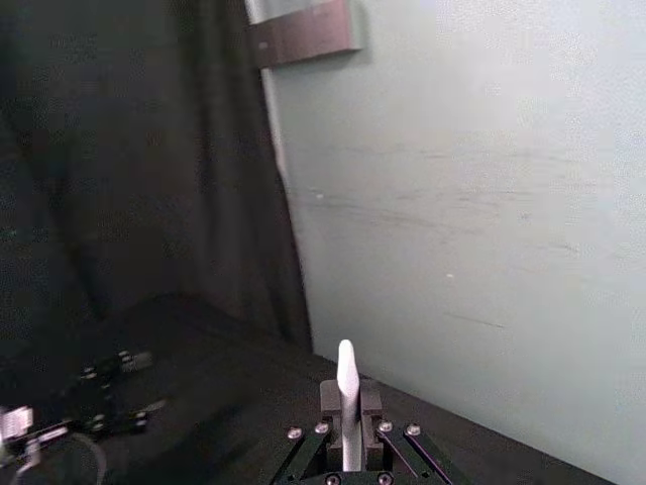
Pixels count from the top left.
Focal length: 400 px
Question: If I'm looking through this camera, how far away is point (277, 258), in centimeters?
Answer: About 104.7 cm.

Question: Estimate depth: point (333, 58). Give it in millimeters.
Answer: Depth: 803 mm.

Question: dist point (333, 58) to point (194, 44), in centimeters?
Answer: Just about 30.9 cm.

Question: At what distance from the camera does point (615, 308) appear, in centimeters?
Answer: It's about 63.8 cm away.

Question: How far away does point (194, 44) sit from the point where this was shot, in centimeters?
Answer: Roughly 85.5 cm.

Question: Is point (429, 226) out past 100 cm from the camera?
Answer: No.

